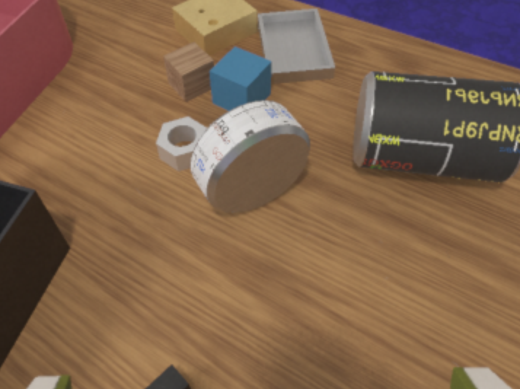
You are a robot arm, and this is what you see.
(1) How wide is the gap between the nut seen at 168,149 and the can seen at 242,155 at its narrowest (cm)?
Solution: 2.8
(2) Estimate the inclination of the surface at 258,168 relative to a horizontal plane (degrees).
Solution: 90
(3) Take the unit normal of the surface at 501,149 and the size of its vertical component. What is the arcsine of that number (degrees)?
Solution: 28
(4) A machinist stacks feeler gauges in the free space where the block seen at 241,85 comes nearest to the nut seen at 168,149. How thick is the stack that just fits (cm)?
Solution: 4.0
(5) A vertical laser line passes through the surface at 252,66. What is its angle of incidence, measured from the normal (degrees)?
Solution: 1
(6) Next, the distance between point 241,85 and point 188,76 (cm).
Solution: 5.4
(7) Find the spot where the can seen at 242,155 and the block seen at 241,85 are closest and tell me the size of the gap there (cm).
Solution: 5.3
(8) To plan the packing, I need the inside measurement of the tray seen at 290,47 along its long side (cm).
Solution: 8.6
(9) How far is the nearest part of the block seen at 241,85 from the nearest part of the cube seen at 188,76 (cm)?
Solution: 1.0
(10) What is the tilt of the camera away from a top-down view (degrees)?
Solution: 35
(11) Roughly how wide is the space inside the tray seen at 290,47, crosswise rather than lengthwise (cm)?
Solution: 5.4
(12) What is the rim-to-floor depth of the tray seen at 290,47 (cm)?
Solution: 0.9
